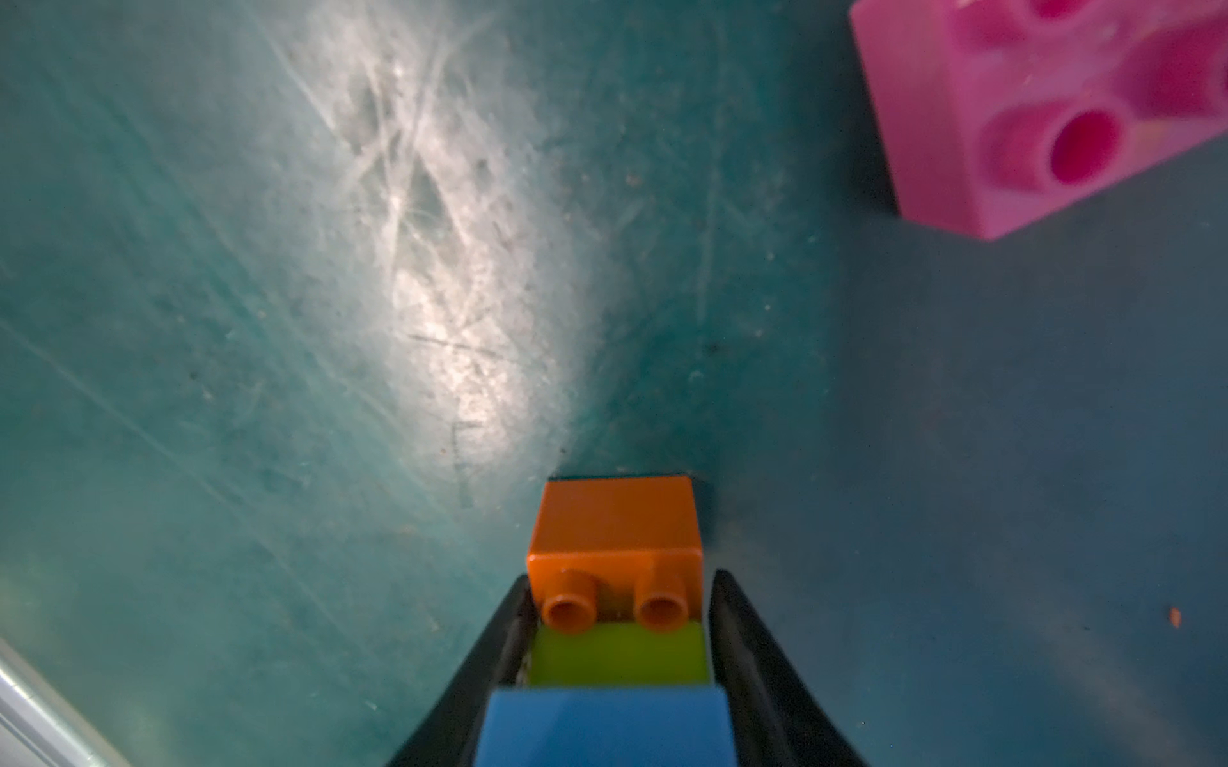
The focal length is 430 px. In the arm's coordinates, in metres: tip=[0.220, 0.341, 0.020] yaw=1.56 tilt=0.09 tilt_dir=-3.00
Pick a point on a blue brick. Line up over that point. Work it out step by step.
Blue brick: at (606, 727)
Where the gripper would land: (632, 580)
Error right in the picture: about -0.005 m
Error up in the picture: about 0.019 m, after correcting for the viewing angle (in raw pixels, the point is below the landing spot)
Picture right, in the arm's axes = (cos(yaw), sin(yaw)) = (cos(1.56), sin(1.56)) = (0.011, 1.000)
Picture up, in the arm's axes = (-sin(yaw), cos(yaw)) = (-1.000, 0.011)
Move = error right * picture right + error up * picture up = -0.005 * (0.011, 1.000) + 0.019 * (-1.000, 0.011) = (-0.019, -0.005) m
New position = tip + move = (0.220, 0.341) + (-0.019, -0.005) = (0.201, 0.336) m
Length of the move = sqrt((-0.019)^2 + (-0.005)^2) = 0.01965 m
Lined up before the move (within 0.02 m)? 0.01965 < 0.02, so yes
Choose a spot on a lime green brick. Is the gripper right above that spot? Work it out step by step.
Lime green brick: at (618, 659)
Where the gripper would land: (632, 580)
Error right in the picture: about -0.003 m
Error up in the picture: about 0.011 m, after correcting for the viewing angle (in raw pixels, the point is below the landing spot)
Picture right, in the arm's axes = (cos(yaw), sin(yaw)) = (cos(1.56), sin(1.56)) = (0.011, 1.000)
Picture up, in the arm's axes = (-sin(yaw), cos(yaw)) = (-1.000, 0.011)
Move = error right * picture right + error up * picture up = -0.003 * (0.011, 1.000) + 0.011 * (-1.000, 0.011) = (-0.011, -0.003) m
New position = tip + move = (0.220, 0.341) + (-0.011, -0.003) = (0.209, 0.338) m
Length of the move = sqrt((-0.011)^2 + (-0.003)^2) = 0.011 m
Lined up (within 0.02 m)? 0.011 < 0.02, so yes
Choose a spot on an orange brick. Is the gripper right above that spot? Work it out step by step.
Orange brick: at (615, 525)
Where the gripper would land: (632, 580)
Error right in the picture: about -0.004 m
Error up in the picture: about 0.027 m
Picture right, in the arm's axes = (cos(yaw), sin(yaw)) = (cos(1.56), sin(1.56)) = (0.011, 1.000)
Picture up, in the arm's axes = (-sin(yaw), cos(yaw)) = (-1.000, 0.011)
Move = error right * picture right + error up * picture up = -0.004 * (0.011, 1.000) + 0.027 * (-1.000, 0.011) = (-0.027, -0.004) m
New position = tip + move = (0.220, 0.341) + (-0.027, -0.004) = (0.193, 0.337) m
Length of the move = sqrt((-0.027)^2 + (-0.004)^2) = 0.027 m
Lined up (within 0.02 m)? 0.027 >= 0.02, so no
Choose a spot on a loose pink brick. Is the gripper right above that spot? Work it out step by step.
Loose pink brick: at (1037, 119)
Where the gripper would land: (632, 580)
Error right in the picture: about 0.044 m
Error up in the picture: about 0.089 m
Picture right, in the arm's axes = (cos(yaw), sin(yaw)) = (cos(1.56), sin(1.56)) = (0.011, 1.000)
Picture up, in the arm's axes = (-sin(yaw), cos(yaw)) = (-1.000, 0.011)
Move = error right * picture right + error up * picture up = 0.044 * (0.011, 1.000) + 0.089 * (-1.000, 0.011) = (-0.089, 0.045) m
New position = tip + move = (0.220, 0.341) + (-0.089, 0.045) = (0.131, 0.386) m
Length of the move = sqrt((-0.089)^2 + 0.045^2) = 0.100 m
Lined up (within 0.02 m)? 0.100 >= 0.02, so no
